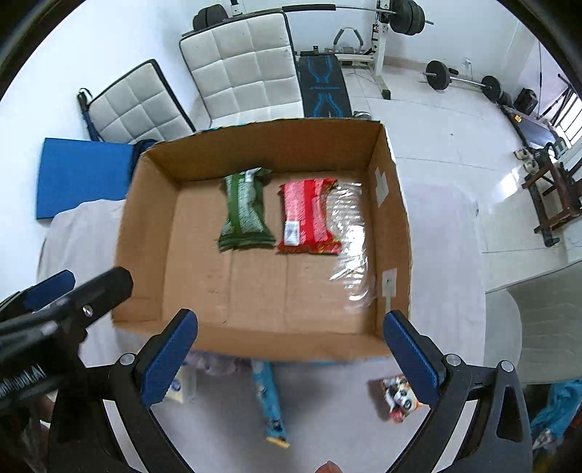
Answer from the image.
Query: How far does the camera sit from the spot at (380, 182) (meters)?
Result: 0.242 meters
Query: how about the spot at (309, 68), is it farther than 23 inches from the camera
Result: Yes
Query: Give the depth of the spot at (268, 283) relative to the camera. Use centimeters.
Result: 28.3 centimeters
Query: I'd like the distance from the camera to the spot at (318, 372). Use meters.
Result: 0.249 meters
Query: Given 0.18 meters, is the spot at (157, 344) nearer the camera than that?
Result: Yes
